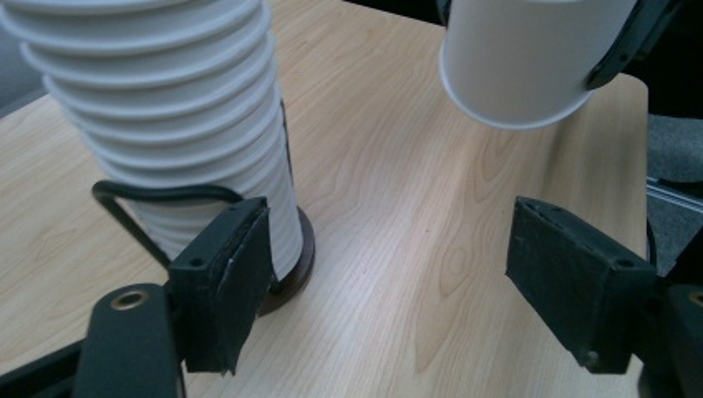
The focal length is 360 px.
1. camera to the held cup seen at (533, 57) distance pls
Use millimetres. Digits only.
147
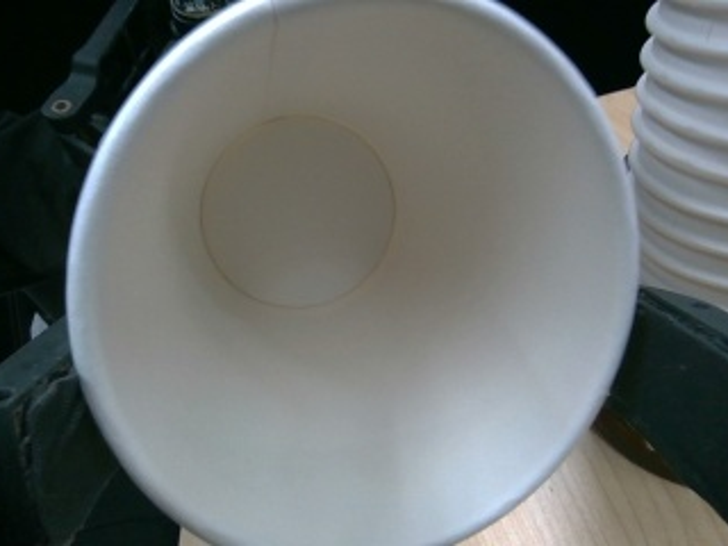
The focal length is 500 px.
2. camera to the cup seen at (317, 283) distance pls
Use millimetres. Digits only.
148
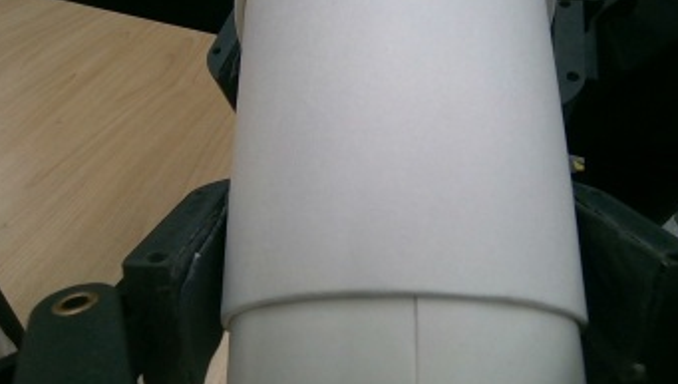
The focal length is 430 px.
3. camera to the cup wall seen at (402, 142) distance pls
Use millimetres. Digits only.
62
